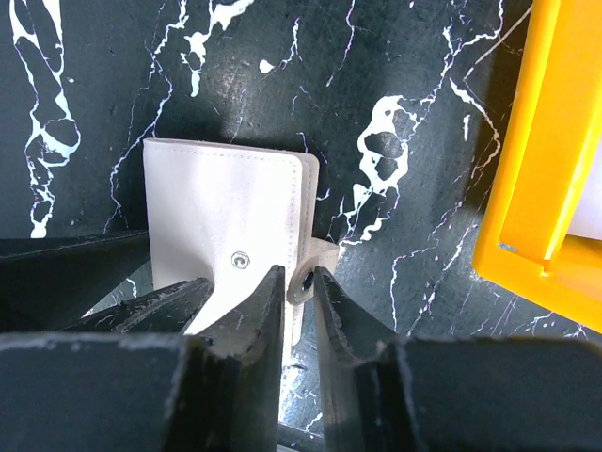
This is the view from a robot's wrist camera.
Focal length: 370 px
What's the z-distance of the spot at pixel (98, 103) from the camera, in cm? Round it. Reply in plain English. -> In camera coordinates, the spot at pixel (98, 103) has a depth of 17 centimetres.
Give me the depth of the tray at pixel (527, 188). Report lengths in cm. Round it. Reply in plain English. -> The tray at pixel (527, 188) is at a depth of 13 centimetres.
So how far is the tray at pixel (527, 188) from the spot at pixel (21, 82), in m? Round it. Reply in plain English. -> In the real scene, the tray at pixel (527, 188) and the spot at pixel (21, 82) are separated by 0.22 metres, point to point.
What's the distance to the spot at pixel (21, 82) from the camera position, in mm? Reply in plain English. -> The camera is separated from the spot at pixel (21, 82) by 172 millimetres.
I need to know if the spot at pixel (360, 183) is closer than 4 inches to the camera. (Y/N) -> N.
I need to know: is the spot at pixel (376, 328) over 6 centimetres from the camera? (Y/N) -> Y.
